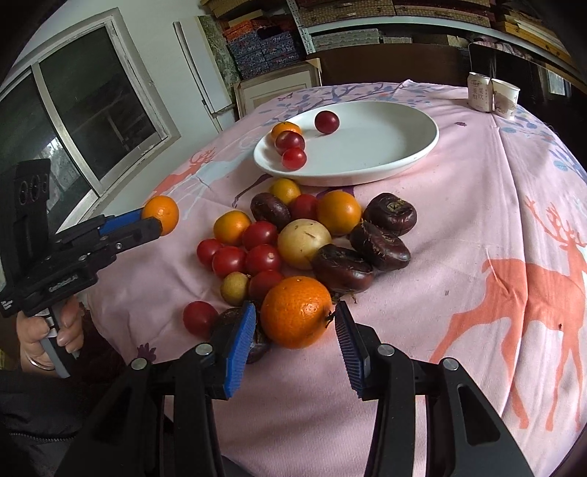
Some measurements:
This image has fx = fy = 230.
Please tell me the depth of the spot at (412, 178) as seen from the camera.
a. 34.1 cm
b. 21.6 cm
b. 21.6 cm
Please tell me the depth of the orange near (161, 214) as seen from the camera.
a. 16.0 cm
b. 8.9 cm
a. 16.0 cm
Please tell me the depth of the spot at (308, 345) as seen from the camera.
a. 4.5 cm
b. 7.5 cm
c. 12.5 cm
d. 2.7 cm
c. 12.5 cm
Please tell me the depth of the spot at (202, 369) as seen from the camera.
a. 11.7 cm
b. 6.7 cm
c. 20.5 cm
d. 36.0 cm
b. 6.7 cm
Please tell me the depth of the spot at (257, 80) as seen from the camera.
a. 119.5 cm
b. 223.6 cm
a. 119.5 cm
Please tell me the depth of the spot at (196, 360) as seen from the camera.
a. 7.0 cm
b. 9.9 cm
a. 7.0 cm
